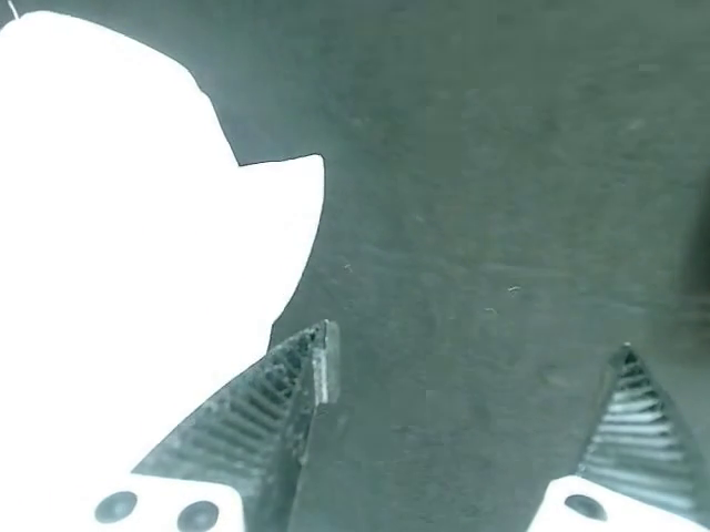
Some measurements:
Q: Is point (316, 194) nearer the camera than point (628, 461) is?
A: no
Q: For this image, determine the depth of point (332, 318). Give it in centimetres. Digits only.
A: 19.6
Q: For point (555, 428) and point (199, 198), whose distance to the camera is larger?
A: point (555, 428)
Q: what depth is point (357, 241) at
Give it in centimetres. Digits only.
A: 18.7
Q: So how far is point (357, 241) from point (316, 194) in centimetres? Digits only.
A: 2.3
